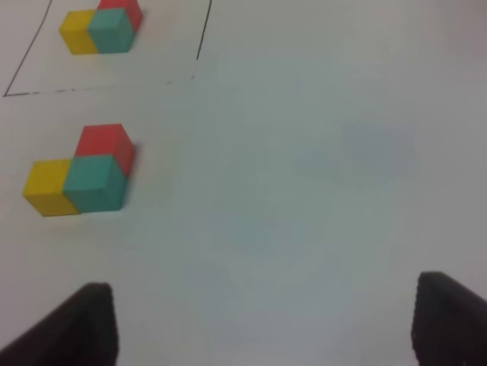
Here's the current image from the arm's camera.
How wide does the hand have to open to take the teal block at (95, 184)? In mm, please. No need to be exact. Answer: 60 mm
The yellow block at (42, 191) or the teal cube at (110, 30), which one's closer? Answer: the yellow block
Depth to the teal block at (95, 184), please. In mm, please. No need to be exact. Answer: 410 mm
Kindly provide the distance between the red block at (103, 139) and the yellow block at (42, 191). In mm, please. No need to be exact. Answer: 73 mm
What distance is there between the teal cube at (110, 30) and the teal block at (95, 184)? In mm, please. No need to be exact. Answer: 247 mm
